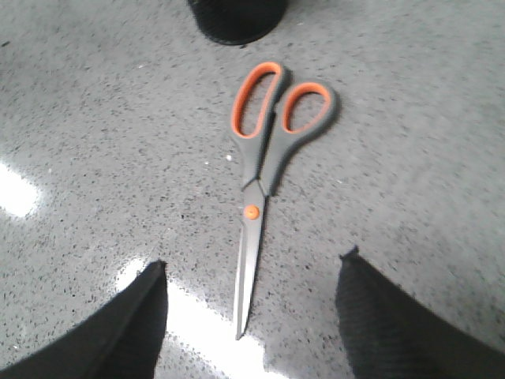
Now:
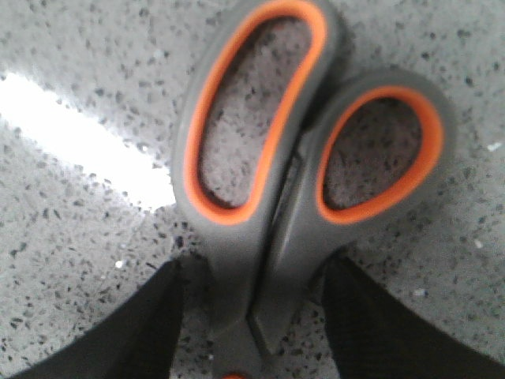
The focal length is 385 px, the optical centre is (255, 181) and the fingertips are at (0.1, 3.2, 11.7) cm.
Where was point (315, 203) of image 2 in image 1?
[282, 127]
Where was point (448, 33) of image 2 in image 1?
[326, 67]
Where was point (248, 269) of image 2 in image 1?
[257, 155]
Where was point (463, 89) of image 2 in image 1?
[336, 83]
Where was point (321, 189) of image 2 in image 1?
[285, 122]
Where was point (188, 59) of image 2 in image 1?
[231, 93]
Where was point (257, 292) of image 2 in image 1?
[261, 166]
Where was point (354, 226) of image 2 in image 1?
[299, 133]
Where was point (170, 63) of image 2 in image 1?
[224, 95]
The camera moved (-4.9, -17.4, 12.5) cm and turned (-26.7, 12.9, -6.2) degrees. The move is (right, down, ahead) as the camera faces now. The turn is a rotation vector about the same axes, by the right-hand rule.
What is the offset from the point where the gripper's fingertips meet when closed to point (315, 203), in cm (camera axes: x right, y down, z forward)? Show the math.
Same point in image 1: (282, 127)
Lens distortion: small
With the camera's turn undone = (282, 127) rotated by (26.7, -12.9, 6.2) degrees = (208, -88)
Parallax in y = -88 - 203 = -291 px
Pixels from centre = -88 - 181 = -269 px
Depth = (focal length × move down - pixels from centre × move ahead) / parallax = (385 × (-17.4) - (-269) × 12.5) / (-291) = (-6699 - (-3362.5)) / (-291) = -3336.5 / (-291) = 11.5 cm
Right of the camera = (x - centre x) × depth / focal length = (315 - 255) × 11.5 / 385 = 1.8 cm
Down from the camera = (y - centre y) × depth / focal length = (203 - 181) × 11.5 / 385 = 0.7 cm
Offset = (right, down, depth) - fingertips = (1.8, 0.7, 11.5) - (0.1, 3.2, 11.7) = (1.7, -2.5, -0.2) cm
Between the fingers? no
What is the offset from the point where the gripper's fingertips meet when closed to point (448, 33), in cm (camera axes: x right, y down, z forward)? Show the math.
Same point in image 1: (326, 67)
Lens distortion: small
With the camera's turn undone = (326, 67) rotated by (26.7, -12.9, 6.2) degrees = (272, -167)
Parallax in y = -167 - 33 = -200 px
Pixels from centre = -167 - 181 = -348 px
Depth = (focal length × move down - pixels from centre × move ahead) / parallax = (385 × (-17.4) - (-348) × 12.5) / (-200) = (-6699 - (-4350)) / (-200) = -2349 / (-200) = 11.7 cm
Right of the camera = (x - centre x) × depth / focal length = (448 - 255) × 11.7 / 385 = 5.9 cm
Down from the camera = (y - centre y) × depth / focal length = (33 - 181) × 11.7 / 385 = -4.5 cm
Offset = (right, down, depth) - fingertips = (5.9, -4.5, 11.7) - (0.1, 3.2, 11.7) = (5.8, -7.7, 0.0) cm
Between the fingers? no
